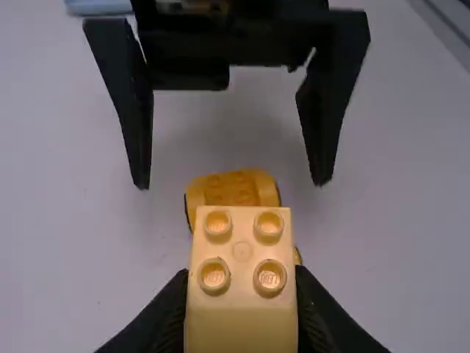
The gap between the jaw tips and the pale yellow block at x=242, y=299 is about 0.015 metres.
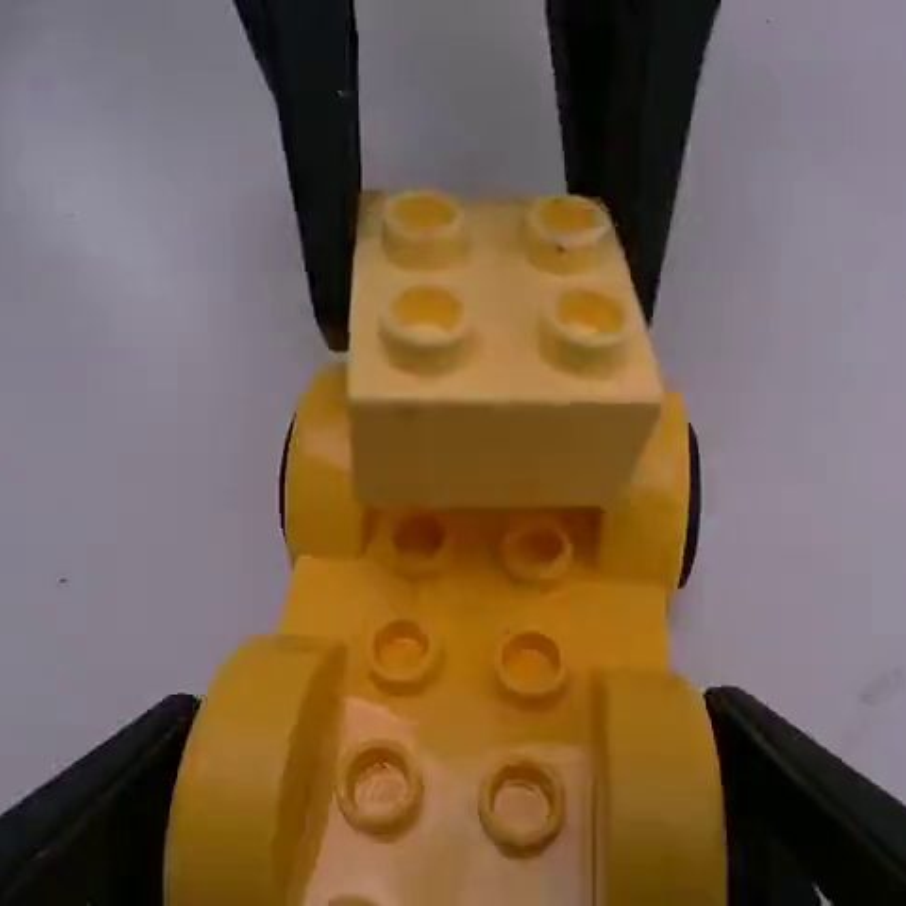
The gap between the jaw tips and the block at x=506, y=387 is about 0.048 metres.
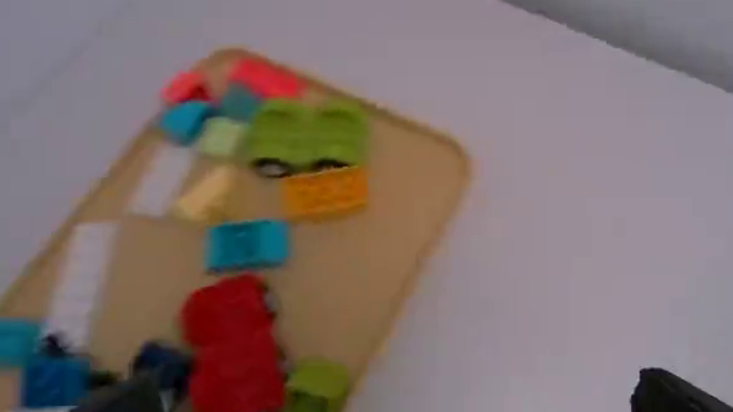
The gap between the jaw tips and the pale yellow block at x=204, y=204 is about 0.303 metres.
